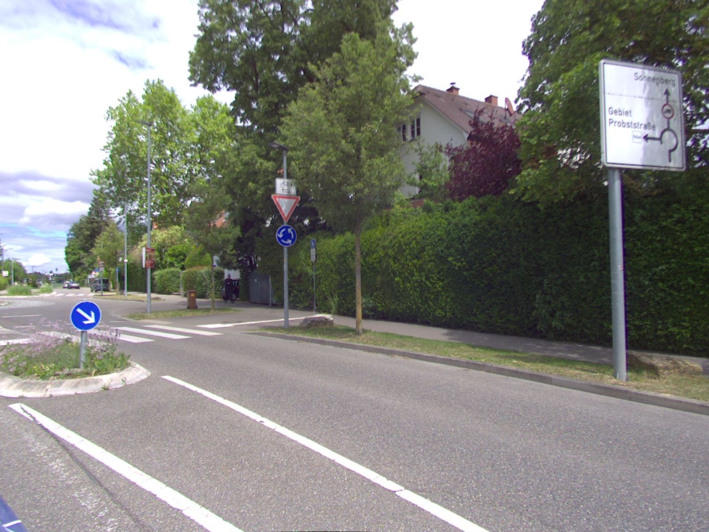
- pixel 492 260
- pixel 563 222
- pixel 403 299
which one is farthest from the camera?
pixel 403 299

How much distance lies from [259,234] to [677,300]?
20432 mm

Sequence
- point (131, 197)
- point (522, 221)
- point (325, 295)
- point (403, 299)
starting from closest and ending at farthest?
1. point (522, 221)
2. point (403, 299)
3. point (325, 295)
4. point (131, 197)

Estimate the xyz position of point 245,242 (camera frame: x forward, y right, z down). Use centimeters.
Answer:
(2495, -623, -130)

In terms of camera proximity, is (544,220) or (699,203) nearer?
(699,203)

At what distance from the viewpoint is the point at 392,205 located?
36.9 ft

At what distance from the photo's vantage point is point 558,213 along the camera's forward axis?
36.0 ft

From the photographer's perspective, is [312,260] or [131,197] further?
[131,197]

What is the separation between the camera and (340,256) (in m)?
18.0

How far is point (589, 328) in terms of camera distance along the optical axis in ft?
33.7

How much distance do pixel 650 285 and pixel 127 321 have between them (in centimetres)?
1614

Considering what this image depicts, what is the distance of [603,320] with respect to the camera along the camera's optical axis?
10078 millimetres

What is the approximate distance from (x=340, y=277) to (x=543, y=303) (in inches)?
347

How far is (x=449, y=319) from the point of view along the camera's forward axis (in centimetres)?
1334

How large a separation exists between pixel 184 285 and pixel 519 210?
29.2 m

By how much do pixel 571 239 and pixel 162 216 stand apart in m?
43.2

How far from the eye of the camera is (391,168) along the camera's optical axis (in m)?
10.1

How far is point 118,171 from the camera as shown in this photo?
150 ft

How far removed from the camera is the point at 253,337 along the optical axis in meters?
11.6

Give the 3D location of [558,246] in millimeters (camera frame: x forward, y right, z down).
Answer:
(10796, 4795, -450)

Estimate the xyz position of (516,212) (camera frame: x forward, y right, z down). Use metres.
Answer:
(11.80, 4.20, -1.37)

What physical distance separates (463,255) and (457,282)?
797mm

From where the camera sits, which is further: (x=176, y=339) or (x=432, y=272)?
(x=432, y=272)
